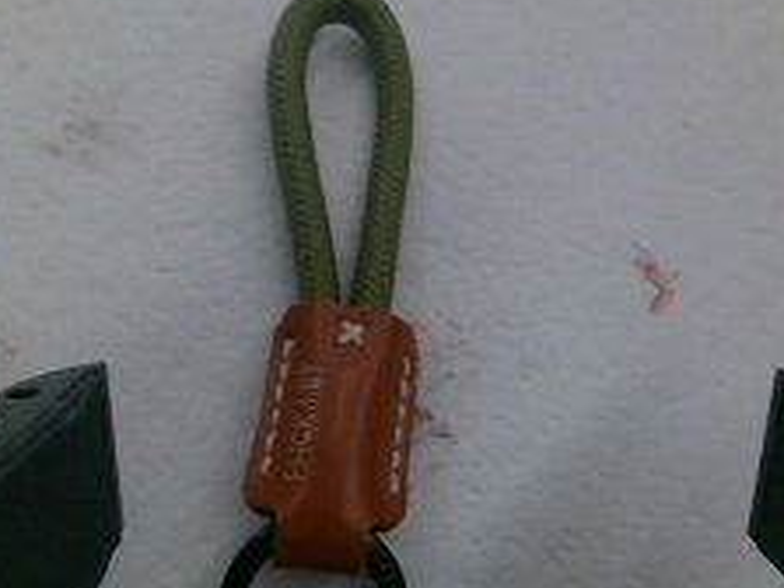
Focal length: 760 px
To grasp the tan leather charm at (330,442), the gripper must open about 2.2 cm.
